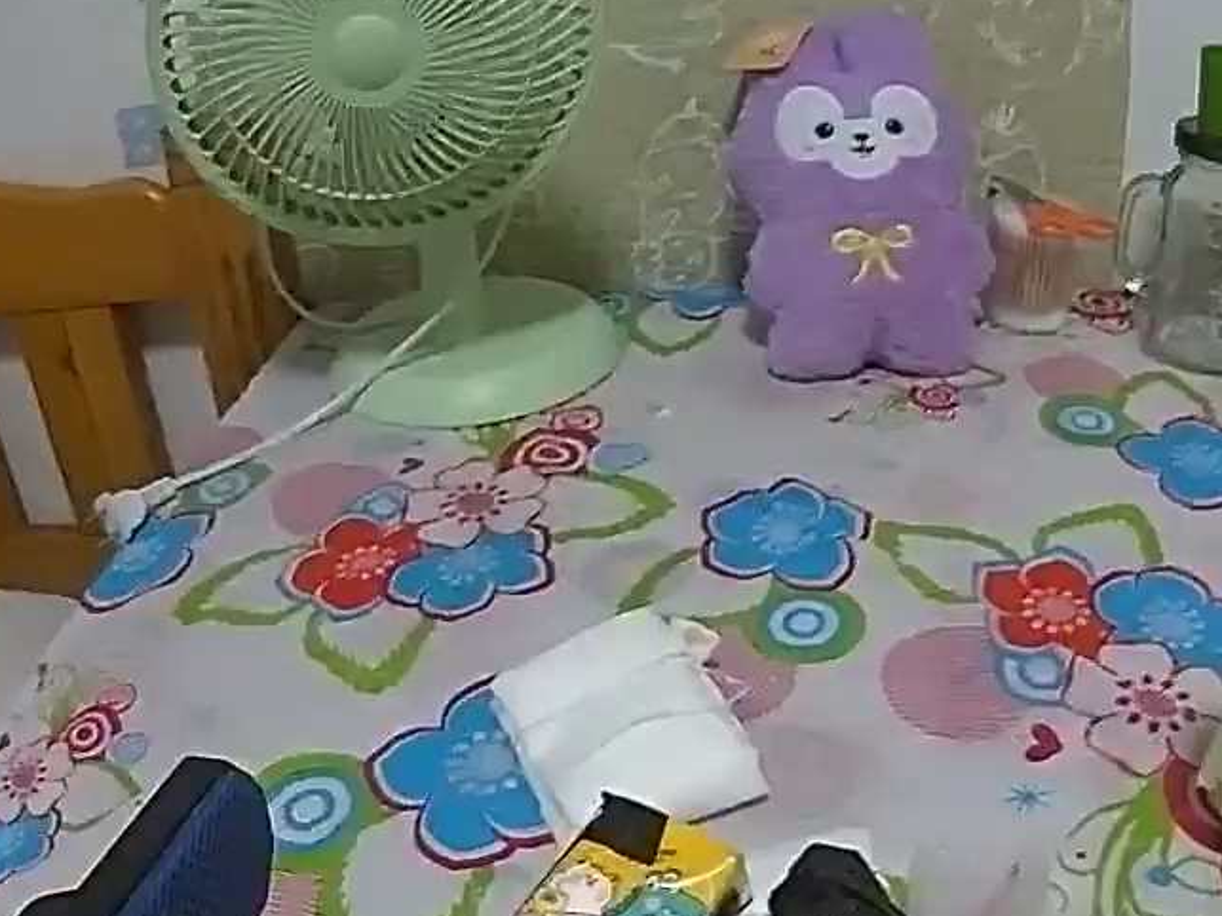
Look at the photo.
Identify the one closer to the camera: the yellow cartoon tissue pack near (637, 894) or the purple plush toy near (848, 154). The yellow cartoon tissue pack.
Before the grasp: does the purple plush toy near (848, 154) fit within a 18 centimetres grip aperture? Yes.
From this vantage point, how far off is the green fan near (373, 10)? [centimeters] 46.8 centimetres.
